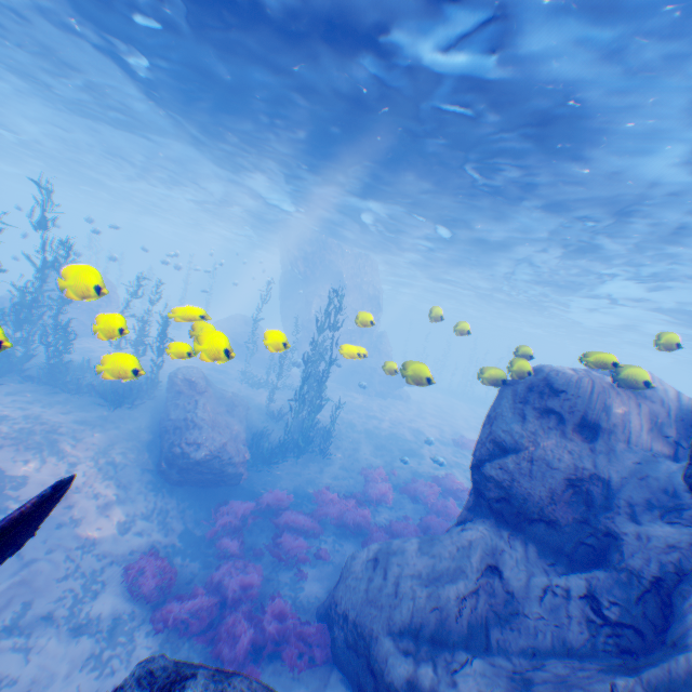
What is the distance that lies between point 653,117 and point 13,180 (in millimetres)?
75547

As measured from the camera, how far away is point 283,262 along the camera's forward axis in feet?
118

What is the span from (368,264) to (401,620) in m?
30.4

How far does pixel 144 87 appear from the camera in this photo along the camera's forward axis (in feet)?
44.3

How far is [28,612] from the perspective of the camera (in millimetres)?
7406

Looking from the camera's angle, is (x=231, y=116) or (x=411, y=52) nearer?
(x=411, y=52)

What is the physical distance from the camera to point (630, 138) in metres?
9.10

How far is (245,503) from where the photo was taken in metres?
12.7

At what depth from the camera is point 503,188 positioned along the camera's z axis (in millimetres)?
13594

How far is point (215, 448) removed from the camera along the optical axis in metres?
13.1

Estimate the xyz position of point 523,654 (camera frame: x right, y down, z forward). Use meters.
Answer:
(3.06, 5.30, 5.95)

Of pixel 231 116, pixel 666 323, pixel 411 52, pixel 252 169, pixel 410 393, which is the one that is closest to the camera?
pixel 411 52

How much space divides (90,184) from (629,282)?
1978 inches

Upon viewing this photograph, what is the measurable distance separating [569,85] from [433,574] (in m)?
11.3

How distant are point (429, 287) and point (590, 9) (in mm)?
37849

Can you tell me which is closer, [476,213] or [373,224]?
[476,213]

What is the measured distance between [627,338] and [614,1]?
45511 millimetres

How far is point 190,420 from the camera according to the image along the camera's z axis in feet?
44.9

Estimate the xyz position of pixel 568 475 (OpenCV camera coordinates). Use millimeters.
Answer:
(4586, 2667, 7141)

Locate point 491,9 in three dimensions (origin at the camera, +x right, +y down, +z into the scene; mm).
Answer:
(2831, -6555, 6734)

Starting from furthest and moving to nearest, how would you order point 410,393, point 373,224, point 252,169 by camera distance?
1. point 410,393
2. point 373,224
3. point 252,169

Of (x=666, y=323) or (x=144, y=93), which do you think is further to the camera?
(x=666, y=323)

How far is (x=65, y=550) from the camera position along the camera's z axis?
347 inches
